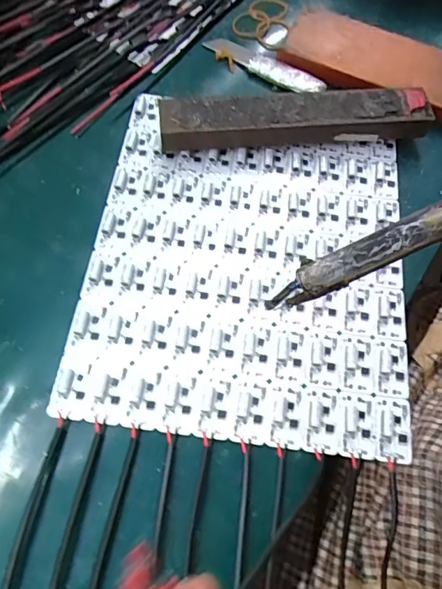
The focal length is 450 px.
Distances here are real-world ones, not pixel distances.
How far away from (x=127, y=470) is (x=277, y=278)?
142mm

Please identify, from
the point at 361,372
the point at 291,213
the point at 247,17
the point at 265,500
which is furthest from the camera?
the point at 247,17

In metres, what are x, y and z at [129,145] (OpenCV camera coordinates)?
(-0.066, -0.107, 0.325)

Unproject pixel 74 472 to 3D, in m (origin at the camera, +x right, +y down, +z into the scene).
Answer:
(-0.077, 0.093, 0.236)

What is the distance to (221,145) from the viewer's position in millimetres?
320

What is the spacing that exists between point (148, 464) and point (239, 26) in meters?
0.354

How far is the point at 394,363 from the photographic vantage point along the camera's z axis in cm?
26.7

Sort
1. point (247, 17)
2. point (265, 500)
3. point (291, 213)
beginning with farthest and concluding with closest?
1. point (247, 17)
2. point (291, 213)
3. point (265, 500)

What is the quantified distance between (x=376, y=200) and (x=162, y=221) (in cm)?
15.0

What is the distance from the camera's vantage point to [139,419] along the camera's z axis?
9.76 inches

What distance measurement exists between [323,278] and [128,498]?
0.150 meters

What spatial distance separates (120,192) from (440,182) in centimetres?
22.9

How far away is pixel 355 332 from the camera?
0.905 feet

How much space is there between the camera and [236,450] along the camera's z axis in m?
0.244

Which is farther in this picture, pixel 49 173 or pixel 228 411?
pixel 49 173

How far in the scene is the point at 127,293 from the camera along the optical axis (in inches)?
11.00

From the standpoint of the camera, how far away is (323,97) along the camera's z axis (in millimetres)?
321

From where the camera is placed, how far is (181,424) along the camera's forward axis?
0.248 m

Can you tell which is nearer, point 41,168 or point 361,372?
point 361,372

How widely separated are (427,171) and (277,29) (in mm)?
177

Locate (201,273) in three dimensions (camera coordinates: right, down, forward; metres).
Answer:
(-0.012, -0.013, 0.287)

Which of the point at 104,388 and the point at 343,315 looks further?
the point at 343,315

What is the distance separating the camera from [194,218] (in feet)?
0.995
